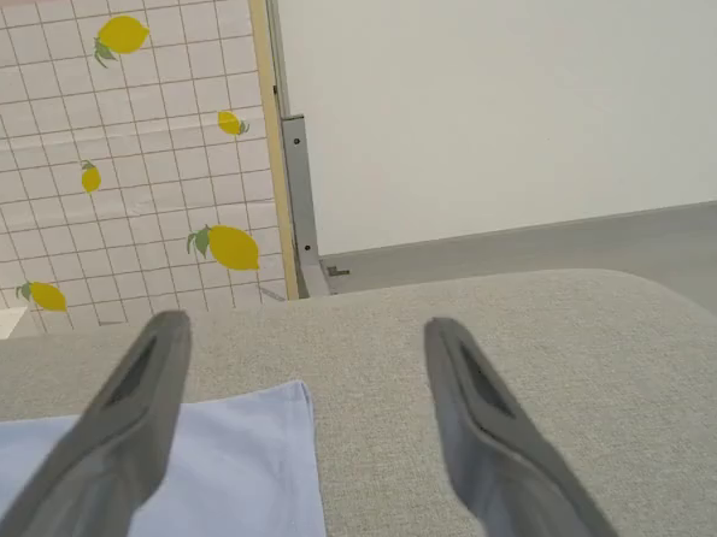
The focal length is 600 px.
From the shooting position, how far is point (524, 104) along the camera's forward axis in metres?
1.178

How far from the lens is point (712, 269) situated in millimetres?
1215

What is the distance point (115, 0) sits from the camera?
0.806 meters

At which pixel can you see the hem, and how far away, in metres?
[305,511], 0.297 metres

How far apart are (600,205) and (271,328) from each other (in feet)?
3.381

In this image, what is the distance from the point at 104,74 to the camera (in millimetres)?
844

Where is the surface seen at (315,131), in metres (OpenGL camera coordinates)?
(-0.082, 0.257, -1.124)

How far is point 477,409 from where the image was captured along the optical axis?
0.088 metres

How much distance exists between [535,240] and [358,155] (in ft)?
1.511

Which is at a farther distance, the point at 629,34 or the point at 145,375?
the point at 629,34

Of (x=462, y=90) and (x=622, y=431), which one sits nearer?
(x=622, y=431)

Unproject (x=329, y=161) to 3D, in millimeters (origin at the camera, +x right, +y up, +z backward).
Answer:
(-56, 205, -1156)

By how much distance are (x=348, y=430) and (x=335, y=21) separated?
869 mm

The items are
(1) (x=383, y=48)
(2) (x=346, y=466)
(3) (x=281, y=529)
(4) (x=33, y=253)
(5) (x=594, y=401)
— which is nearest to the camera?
(3) (x=281, y=529)

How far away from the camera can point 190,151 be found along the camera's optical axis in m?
0.919

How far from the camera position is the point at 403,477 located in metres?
0.320

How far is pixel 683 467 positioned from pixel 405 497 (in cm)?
15.3

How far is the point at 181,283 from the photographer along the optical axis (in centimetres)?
101.9
